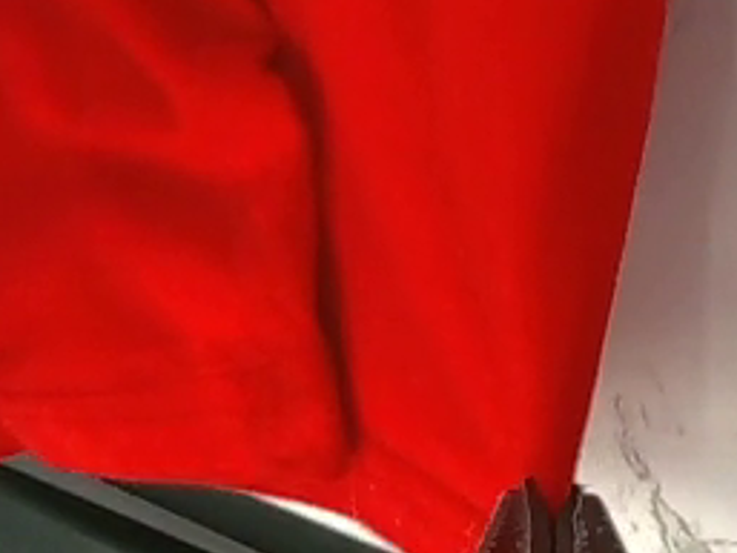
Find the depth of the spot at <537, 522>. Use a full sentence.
The spot at <537, 522> is at a depth of 126 mm.
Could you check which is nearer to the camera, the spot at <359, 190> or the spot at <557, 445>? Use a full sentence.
Checking the spot at <359, 190> against the spot at <557, 445>, the one with less depth is the spot at <557, 445>.
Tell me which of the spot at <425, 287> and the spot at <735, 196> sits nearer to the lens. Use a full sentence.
Out of the spot at <425, 287> and the spot at <735, 196>, closest to the camera is the spot at <735, 196>.
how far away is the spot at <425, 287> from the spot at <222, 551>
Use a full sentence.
Taking depth into account, the spot at <222, 551> and the spot at <425, 287> are 140 mm apart.
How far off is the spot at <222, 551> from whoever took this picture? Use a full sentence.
As far as I can tell, the spot at <222, 551> is 304 mm from the camera.
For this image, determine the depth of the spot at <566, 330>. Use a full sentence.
The spot at <566, 330> lies at roughly 158 mm from the camera.
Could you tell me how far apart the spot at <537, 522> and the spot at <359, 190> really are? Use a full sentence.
The distance separating the spot at <537, 522> and the spot at <359, 190> is roughly 88 mm.
